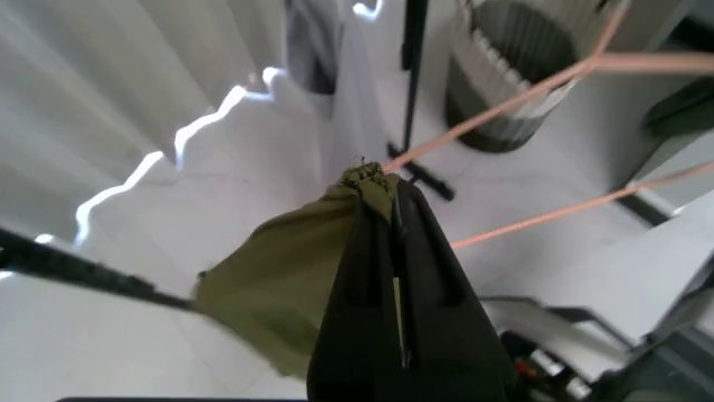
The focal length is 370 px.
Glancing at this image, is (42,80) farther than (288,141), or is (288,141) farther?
(288,141)

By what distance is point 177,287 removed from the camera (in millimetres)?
1147

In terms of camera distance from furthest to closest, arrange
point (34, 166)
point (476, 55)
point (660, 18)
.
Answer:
point (660, 18) > point (34, 166) > point (476, 55)

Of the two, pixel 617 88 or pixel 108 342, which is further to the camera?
pixel 617 88

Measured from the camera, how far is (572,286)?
106.3 centimetres

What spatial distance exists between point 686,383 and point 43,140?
141.6cm

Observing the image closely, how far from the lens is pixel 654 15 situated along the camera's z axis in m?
1.24

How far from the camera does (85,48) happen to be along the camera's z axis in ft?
3.07

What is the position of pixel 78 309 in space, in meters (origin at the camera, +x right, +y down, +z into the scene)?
(-0.881, 0.342, 1.142)

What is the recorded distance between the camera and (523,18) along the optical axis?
114.4 centimetres

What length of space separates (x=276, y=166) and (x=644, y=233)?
3.943 feet

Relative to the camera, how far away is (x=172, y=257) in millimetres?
1193

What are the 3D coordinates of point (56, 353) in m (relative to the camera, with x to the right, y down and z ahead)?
(-0.906, 0.460, 1.090)

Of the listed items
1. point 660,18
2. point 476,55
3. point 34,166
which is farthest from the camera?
point 660,18

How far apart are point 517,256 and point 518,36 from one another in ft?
2.36

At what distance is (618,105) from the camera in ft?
4.30

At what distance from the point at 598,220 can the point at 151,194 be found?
1.50 meters

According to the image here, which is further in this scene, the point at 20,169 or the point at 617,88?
the point at 617,88

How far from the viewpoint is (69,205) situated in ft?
3.98

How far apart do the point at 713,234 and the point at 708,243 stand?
0.04m

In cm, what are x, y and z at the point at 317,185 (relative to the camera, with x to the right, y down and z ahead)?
(-13.6, -5.3, 125.7)

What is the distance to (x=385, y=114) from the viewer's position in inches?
53.36

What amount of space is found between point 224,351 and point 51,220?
705 mm
